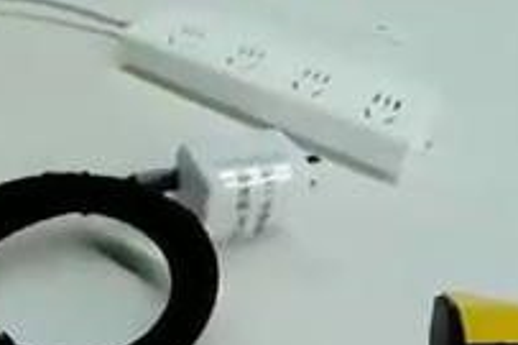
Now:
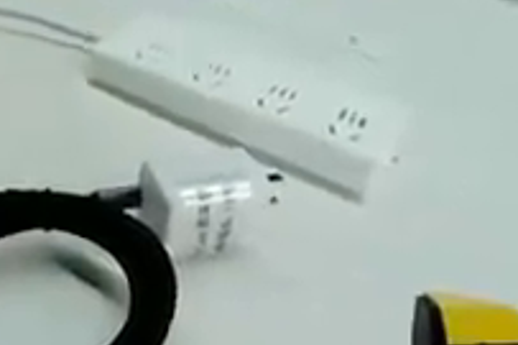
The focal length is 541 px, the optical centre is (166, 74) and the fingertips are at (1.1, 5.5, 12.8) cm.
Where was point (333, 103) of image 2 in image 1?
[367, 87]
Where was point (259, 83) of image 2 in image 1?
[292, 66]
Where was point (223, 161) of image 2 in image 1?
[261, 144]
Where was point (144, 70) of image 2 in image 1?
[176, 54]
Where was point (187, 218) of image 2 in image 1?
[227, 200]
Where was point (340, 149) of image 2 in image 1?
[375, 132]
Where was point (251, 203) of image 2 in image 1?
[290, 184]
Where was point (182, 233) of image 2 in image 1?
[222, 215]
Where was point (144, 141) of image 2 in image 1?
[179, 125]
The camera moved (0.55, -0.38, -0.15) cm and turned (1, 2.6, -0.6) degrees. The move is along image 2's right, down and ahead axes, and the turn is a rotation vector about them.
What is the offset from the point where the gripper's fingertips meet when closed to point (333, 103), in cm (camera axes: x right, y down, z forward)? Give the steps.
Same point in image 1: (367, 87)
Lens distortion: small
Corrected for the turn = (367, 87) rotated by (-1, -2.6, 0.6) degrees = (339, 98)
Shift in x = 339 - 333 = 6 px, too small to triangulate
Depth ≈ 30.3 cm
Right of the camera ≈ 9.6 cm
Down from the camera ≈ 1.7 cm
From the fingertips = (right, down, depth) - fingertips = (9.6, 1.7, 30.3) - (1.1, 5.5, 12.8) = (8.5, -3.8, 17.5) cm
If I closed now, would that point be between the fingertips? no
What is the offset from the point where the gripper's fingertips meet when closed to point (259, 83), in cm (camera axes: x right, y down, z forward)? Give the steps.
Same point in image 1: (292, 66)
Lens distortion: small
Corrected for the turn = (292, 66) rotated by (-1, -2.6, 0.6) degrees = (266, 77)
Shift in x = 266 - 259 = 7 px, too small to triangulate
Depth ≈ 32.4 cm
Right of the camera = (x - centre x) · depth / focal length = (259 - 166) · 32.4 / 541 = 5.6 cm
Down from the camera = (y - centre y) · depth / focal length = (83 - 74) · 32.4 / 541 = 0.5 cm
From the fingertips = (right, down, depth) - fingertips = (5.6, 0.5, 32.4) - (1.1, 5.5, 12.8) = (4.5, -5.0, 19.6) cm
If I closed now, would that point be between the fingertips? no
